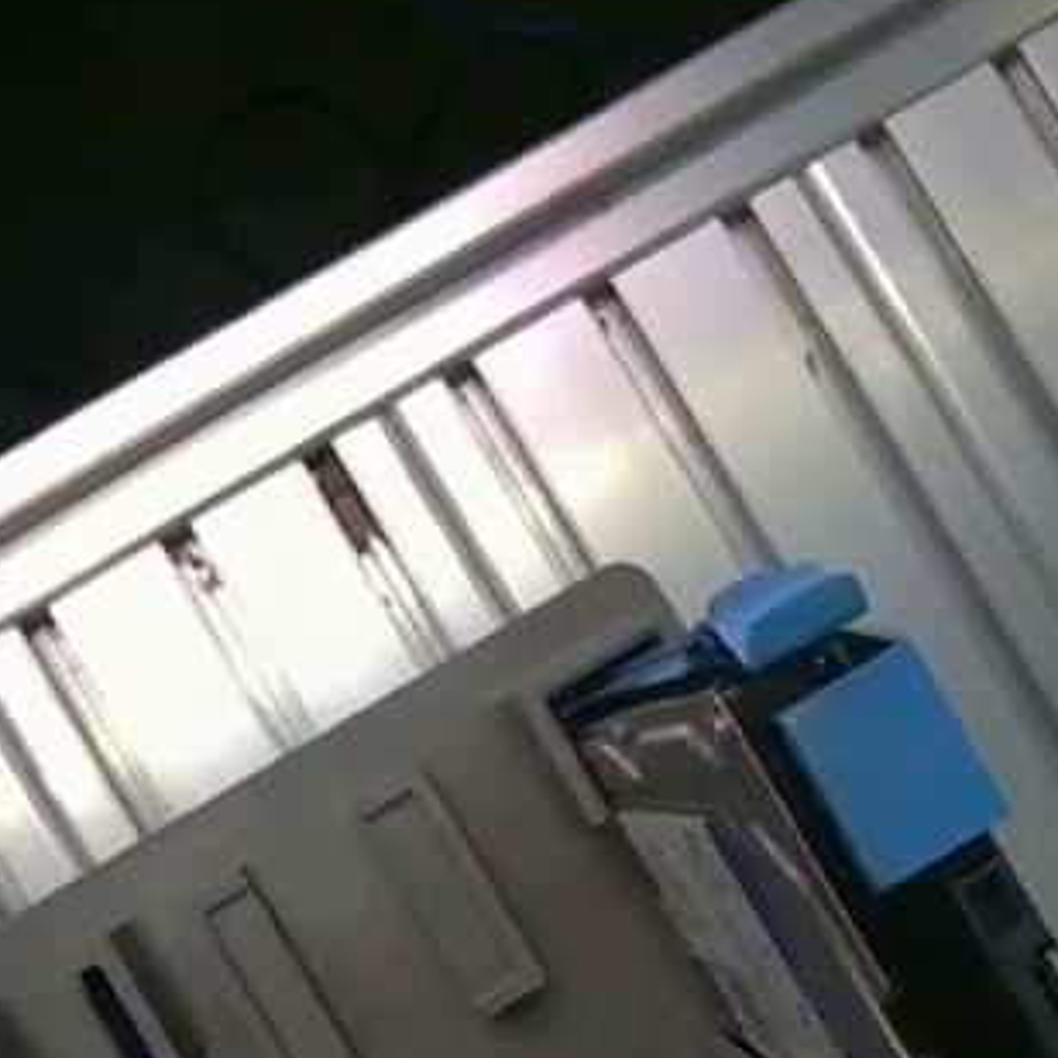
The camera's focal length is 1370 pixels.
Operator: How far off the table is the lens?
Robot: 329mm
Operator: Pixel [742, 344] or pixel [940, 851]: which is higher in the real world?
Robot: pixel [940, 851]
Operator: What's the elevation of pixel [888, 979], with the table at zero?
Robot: 154mm
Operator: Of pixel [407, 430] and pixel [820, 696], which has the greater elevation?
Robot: pixel [820, 696]
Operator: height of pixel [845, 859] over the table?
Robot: 155mm
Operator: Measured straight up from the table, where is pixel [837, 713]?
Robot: 158mm
